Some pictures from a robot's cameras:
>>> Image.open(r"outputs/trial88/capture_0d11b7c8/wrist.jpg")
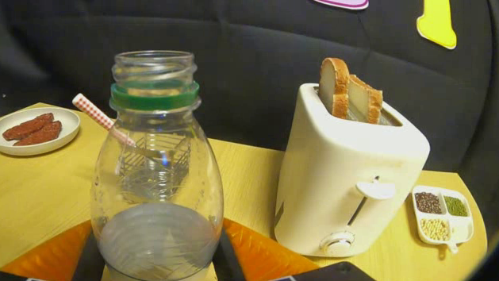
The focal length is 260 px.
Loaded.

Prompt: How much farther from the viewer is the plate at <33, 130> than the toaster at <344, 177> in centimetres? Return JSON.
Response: {"value_cm": 18.4}

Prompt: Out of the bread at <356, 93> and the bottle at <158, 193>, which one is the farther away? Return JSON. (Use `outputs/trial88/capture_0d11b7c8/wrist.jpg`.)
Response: {"value": "bread"}

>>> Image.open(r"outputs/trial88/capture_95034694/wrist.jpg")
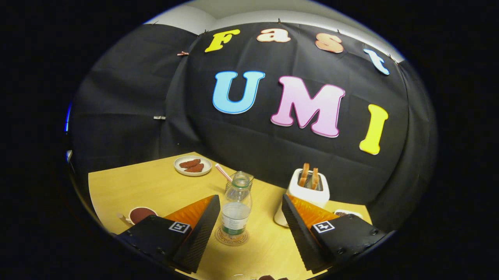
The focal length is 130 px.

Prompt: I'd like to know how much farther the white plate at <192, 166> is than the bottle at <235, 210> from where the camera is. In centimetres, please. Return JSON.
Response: {"value_cm": 41.3}

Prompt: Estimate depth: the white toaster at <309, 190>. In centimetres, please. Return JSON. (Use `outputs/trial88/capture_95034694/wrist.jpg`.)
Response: {"value_cm": 29.3}

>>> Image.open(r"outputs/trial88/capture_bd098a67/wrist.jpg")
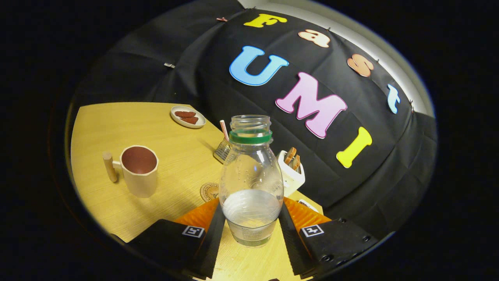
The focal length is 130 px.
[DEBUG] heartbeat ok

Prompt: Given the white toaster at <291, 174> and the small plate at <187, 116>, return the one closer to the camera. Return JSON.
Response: {"value": "white toaster"}

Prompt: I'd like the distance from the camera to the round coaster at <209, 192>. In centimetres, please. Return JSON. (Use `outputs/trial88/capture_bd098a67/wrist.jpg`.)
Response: {"value_cm": 32.6}

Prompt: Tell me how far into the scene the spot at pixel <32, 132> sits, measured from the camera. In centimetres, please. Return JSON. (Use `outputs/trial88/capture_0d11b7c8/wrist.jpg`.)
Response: {"value_cm": 38.1}

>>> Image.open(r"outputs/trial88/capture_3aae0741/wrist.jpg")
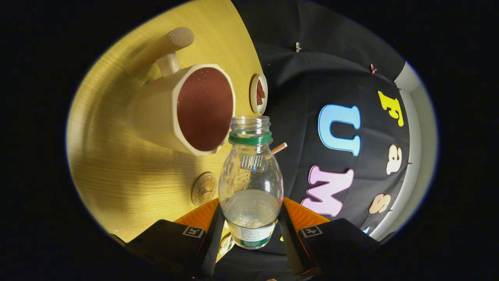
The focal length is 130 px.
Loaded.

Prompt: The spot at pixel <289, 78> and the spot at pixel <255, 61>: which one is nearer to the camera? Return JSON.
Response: {"value": "spot at pixel <255, 61>"}

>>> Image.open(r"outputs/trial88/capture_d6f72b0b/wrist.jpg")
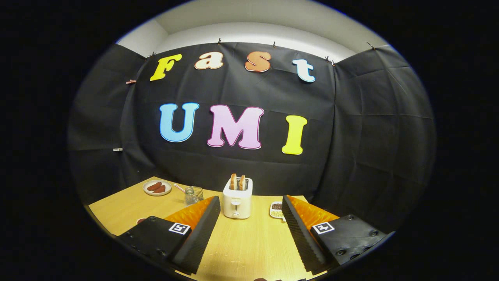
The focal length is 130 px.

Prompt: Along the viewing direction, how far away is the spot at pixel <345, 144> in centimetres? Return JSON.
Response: {"value_cm": 80.5}

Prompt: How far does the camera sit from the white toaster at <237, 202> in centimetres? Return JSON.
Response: {"value_cm": 47.1}

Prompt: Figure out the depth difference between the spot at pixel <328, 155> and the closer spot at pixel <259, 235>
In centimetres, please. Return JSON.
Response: {"value_cm": 49.8}

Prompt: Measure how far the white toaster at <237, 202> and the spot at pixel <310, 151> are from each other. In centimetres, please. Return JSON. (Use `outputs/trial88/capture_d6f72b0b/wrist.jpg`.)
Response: {"value_cm": 66.1}

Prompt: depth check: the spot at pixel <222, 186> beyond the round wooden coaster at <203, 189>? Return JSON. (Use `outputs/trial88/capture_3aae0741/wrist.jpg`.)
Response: {"value": false}

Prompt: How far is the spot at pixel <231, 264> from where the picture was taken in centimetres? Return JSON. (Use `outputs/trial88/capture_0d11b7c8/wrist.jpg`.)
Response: {"value_cm": 10.3}

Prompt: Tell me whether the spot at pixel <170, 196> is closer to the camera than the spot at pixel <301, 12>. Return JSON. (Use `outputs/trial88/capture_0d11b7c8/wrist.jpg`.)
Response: {"value": true}

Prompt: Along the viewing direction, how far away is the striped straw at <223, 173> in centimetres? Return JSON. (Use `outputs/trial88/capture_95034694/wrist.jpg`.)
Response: {"value_cm": 44.0}

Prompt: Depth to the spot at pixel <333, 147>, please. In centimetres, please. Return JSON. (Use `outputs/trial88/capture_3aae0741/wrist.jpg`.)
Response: {"value_cm": 61.7}

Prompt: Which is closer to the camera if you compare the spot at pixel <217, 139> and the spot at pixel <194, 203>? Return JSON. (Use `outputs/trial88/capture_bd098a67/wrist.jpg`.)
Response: {"value": "spot at pixel <194, 203>"}

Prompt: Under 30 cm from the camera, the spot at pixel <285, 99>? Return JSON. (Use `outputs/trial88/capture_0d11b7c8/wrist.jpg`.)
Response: {"value": false}

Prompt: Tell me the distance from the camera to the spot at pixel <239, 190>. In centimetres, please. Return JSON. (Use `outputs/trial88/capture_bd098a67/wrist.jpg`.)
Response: {"value_cm": 9.3}

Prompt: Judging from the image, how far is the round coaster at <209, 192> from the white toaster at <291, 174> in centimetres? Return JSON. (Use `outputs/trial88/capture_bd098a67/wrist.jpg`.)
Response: {"value_cm": 25.3}

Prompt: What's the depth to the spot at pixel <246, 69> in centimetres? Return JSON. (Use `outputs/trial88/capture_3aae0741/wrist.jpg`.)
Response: {"value_cm": 43.6}

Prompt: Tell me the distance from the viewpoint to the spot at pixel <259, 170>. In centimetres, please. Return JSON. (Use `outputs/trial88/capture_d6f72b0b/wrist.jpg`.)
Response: {"value_cm": 83.6}

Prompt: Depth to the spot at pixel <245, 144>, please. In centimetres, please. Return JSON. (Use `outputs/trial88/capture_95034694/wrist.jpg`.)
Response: {"value_cm": 70.8}

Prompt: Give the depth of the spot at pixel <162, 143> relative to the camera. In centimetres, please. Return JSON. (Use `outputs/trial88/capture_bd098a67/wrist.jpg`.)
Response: {"value_cm": 39.1}

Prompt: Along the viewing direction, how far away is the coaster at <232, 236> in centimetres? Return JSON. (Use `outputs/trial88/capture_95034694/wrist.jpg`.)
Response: {"value_cm": 22.3}

